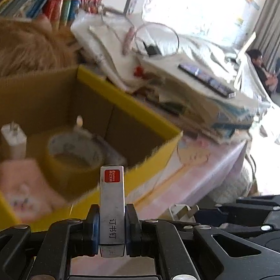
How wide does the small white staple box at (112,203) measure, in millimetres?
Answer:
Approximately 14 millimetres.
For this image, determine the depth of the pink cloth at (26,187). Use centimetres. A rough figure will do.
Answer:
Approximately 29 centimetres.
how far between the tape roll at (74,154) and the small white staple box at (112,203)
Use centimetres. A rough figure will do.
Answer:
Approximately 27 centimetres.
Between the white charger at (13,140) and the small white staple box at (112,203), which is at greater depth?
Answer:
The white charger.
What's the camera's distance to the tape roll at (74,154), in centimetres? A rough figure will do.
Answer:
Approximately 39 centimetres.
